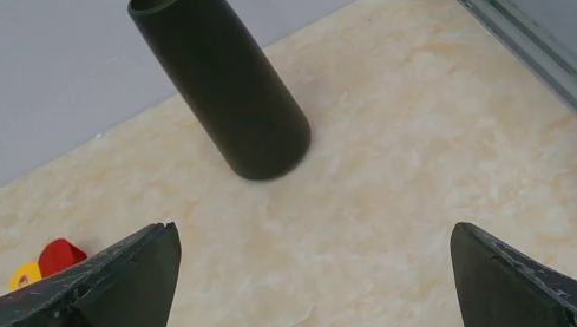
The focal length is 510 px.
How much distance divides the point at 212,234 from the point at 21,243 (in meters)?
0.282

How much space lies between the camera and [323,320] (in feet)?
1.382

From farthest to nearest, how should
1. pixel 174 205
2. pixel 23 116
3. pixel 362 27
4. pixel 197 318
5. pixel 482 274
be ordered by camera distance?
pixel 23 116 > pixel 362 27 > pixel 174 205 > pixel 197 318 > pixel 482 274

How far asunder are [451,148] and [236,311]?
0.816 feet

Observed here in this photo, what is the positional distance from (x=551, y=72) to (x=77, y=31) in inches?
21.35

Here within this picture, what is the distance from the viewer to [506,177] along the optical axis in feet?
1.408

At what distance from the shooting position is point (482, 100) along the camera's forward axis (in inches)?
19.36

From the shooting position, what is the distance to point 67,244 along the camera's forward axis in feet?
1.865

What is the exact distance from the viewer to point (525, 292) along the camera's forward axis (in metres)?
0.092

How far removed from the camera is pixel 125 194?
0.630 meters

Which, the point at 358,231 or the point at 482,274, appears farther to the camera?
the point at 358,231

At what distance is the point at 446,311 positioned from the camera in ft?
1.258

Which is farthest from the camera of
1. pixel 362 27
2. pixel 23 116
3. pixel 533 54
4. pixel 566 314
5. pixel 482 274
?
pixel 23 116

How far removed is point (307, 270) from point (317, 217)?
55 mm

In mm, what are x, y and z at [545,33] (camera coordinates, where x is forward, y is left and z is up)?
(551, -289, 146)

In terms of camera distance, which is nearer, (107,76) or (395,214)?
(395,214)

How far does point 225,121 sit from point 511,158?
0.262m

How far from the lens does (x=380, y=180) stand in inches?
19.07

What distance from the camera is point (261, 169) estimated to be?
531mm

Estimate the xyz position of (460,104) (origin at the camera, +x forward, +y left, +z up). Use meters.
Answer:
(0.500, -0.173, 0.059)

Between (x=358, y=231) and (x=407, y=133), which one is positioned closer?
(x=358, y=231)

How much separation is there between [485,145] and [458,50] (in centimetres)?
14.0

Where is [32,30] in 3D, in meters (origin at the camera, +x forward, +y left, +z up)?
(0.621, 0.301, 0.157)
